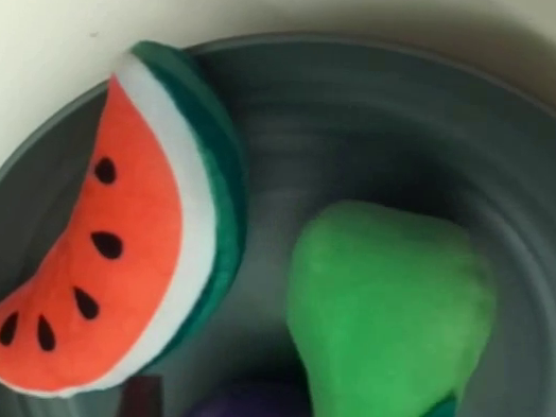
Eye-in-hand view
To get the watermelon slice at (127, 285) over to the grey plate at (378, 123), would it have to go right or left in the image?
right

As seen in the frame, should the watermelon slice be carried up or down to reach the grey plate at (378, 123)?
up

For grasp planning: is the width of the watermelon slice less than 3 in?
yes

